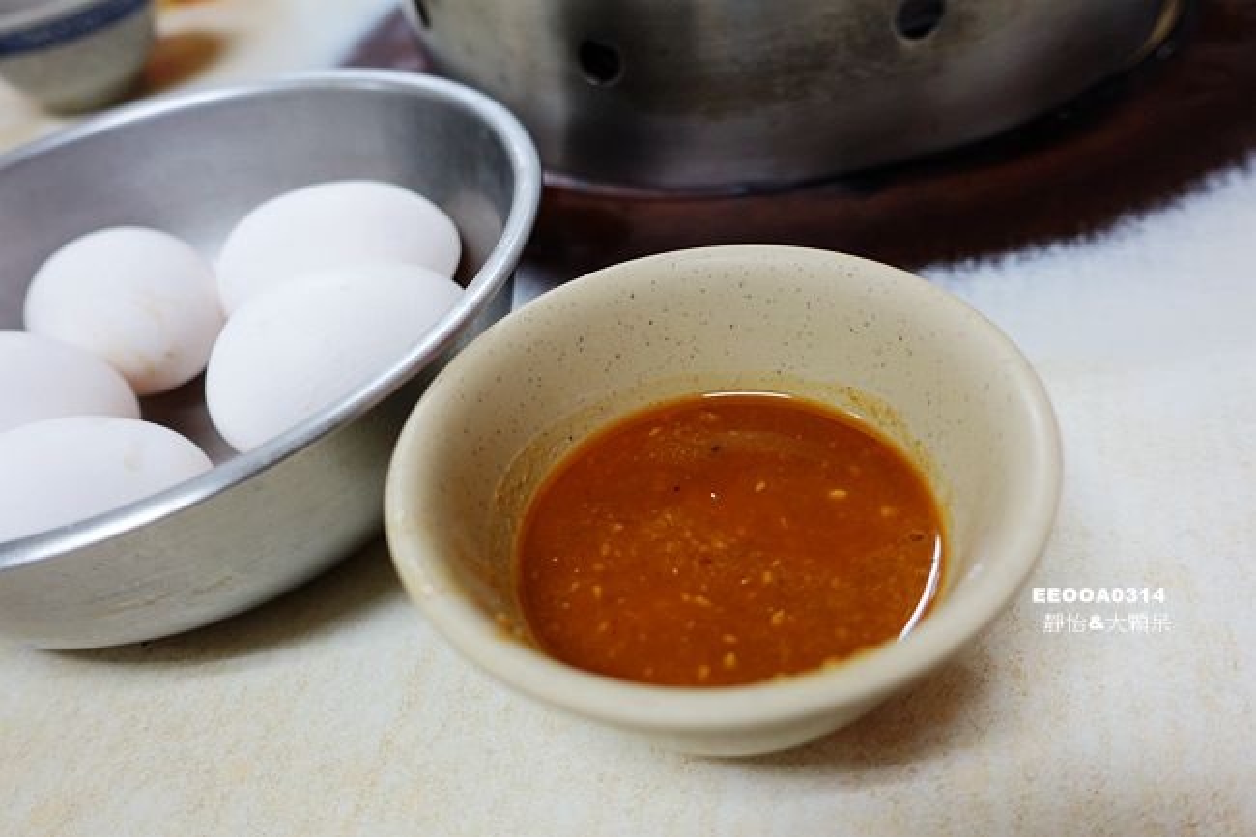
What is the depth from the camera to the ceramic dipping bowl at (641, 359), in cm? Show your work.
Edges: (385, 488), (1062, 488)
Real size parallel to the image plane ≈ 12.1 cm
Size in pixels = 1062 - 385 = 677 px
Focal length ≈ 980 px
Distance from the camera = focal length × real size / size in pixels = 980 × 12.1 / 677 = 17.5 cm
